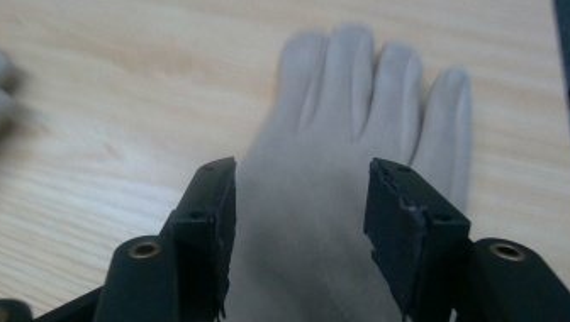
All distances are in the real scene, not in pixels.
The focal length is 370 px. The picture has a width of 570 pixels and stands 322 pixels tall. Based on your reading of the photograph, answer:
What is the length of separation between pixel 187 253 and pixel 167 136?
106 mm

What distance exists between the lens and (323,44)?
198mm

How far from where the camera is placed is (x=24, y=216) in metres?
0.139

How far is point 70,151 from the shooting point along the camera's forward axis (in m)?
0.158

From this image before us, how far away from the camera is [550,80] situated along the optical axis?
0.197m

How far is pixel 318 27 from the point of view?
0.711 ft

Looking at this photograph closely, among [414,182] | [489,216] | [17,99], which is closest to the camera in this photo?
[414,182]

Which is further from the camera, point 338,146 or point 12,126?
point 12,126

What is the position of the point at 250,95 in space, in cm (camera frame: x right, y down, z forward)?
(-1.7, -3.2, 18.3)

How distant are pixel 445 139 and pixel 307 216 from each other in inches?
3.24

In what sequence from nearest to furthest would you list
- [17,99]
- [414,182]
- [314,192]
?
[414,182] < [314,192] < [17,99]

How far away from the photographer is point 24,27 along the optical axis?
0.209 m

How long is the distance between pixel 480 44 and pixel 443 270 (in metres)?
0.183

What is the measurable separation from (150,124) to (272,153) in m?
0.064

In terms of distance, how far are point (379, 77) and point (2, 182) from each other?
17.6 cm

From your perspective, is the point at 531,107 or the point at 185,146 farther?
the point at 531,107

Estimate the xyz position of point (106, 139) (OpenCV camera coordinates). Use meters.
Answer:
(-0.081, -0.010, 0.163)

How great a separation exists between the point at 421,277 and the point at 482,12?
21.6 cm

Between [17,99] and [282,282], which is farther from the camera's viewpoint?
[17,99]

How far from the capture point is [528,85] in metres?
0.194

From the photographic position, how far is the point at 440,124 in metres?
0.170

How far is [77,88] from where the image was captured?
18.1 cm

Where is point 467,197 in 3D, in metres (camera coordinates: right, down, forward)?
(0.074, 0.015, 0.153)
